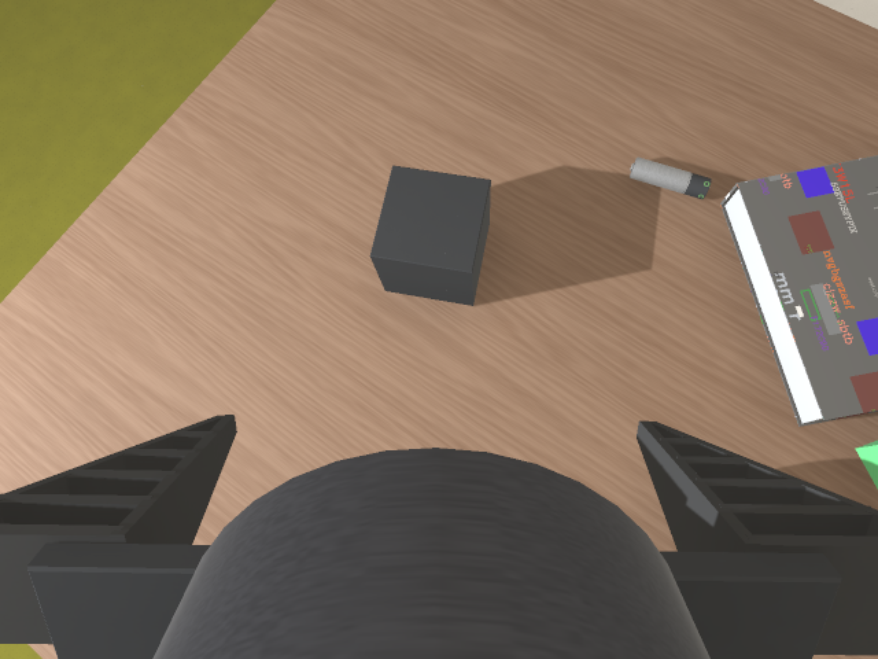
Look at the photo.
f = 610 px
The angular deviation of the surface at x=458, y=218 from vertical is 90 degrees.
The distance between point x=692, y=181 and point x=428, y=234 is 183 mm.
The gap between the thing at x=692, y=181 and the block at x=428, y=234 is 99 mm.
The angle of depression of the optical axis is 73 degrees.
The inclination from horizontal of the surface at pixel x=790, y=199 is 0 degrees.
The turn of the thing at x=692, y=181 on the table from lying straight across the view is 21 degrees.
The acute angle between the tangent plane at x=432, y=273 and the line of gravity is 0 degrees.
